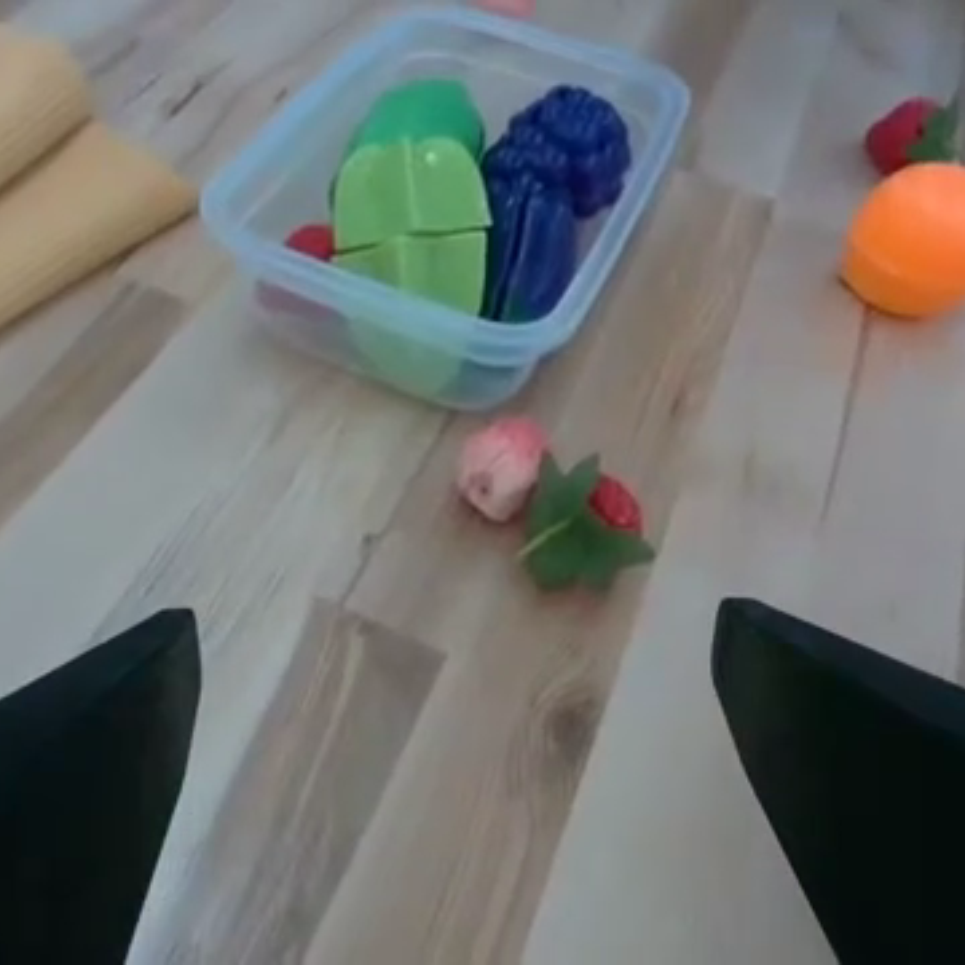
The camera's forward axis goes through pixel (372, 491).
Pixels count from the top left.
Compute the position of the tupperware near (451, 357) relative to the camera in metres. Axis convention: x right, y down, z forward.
(0.023, -0.039, 0.256)
